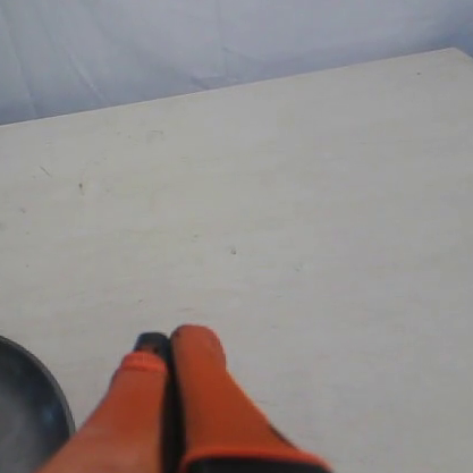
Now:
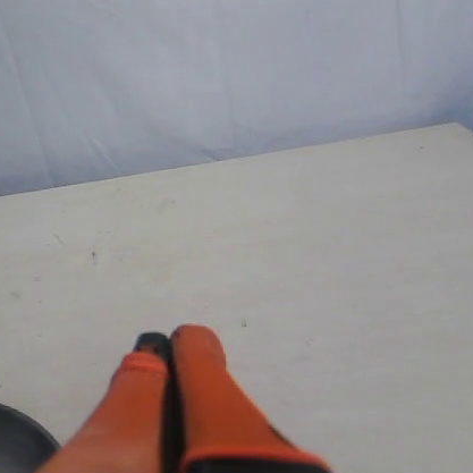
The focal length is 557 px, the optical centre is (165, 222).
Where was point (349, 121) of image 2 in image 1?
[345, 47]
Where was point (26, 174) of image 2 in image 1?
[9, 105]
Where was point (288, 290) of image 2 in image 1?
[279, 218]
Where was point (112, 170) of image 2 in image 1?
[99, 101]
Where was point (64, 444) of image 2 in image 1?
[53, 369]
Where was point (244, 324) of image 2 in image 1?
[234, 252]
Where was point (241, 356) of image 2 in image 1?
[230, 283]
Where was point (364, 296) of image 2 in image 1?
[356, 223]
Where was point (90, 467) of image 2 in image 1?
on the gripper
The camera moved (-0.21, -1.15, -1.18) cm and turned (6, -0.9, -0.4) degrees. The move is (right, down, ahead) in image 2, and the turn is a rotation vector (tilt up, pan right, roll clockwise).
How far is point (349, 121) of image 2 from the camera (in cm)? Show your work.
In image 1: (345, 47)
Lens distortion: small
Corrected for the turn = (345, 47) rotated by (-6, 0.9, 0.4) degrees = (351, 110)
Shift in y = 110 - 121 = -11 px
Pixels from centre = 110 - 222 = -112 px
Depth = (focal length · move down - pixels from centre · move ahead) / shift = (557 · (-1.15) - (-112) · (-1.18)) / (-11) = (-640.55 - 132.16) / (-11) = -772.71 / (-11) = 70.2 cm
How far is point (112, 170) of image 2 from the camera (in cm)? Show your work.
In image 1: (99, 101)
Lens distortion: small
Corrected for the turn = (99, 101) rotated by (-6, 0.9, 0.4) degrees = (110, 161)
Shift in y = 161 - 170 = -9 px, too small to triangulate
Depth ≈ 72.8 cm
